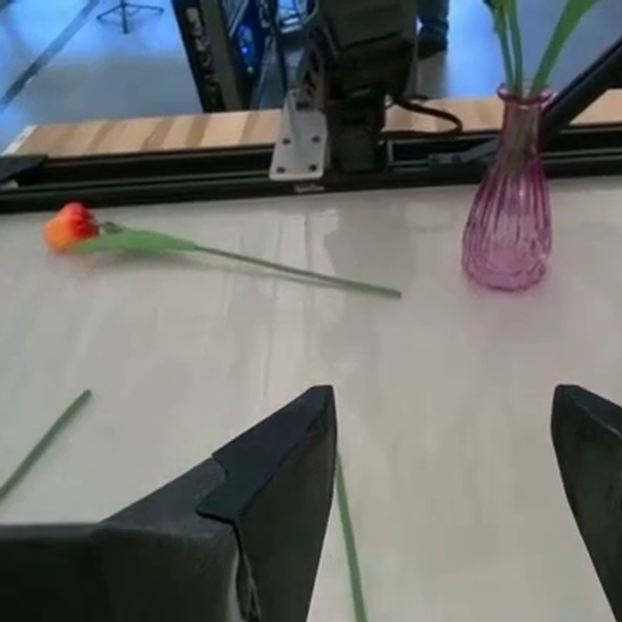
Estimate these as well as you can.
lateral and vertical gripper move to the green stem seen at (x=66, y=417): Left 0.225 meters; down 0.131 meters
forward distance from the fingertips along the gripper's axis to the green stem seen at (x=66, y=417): 0.222 meters
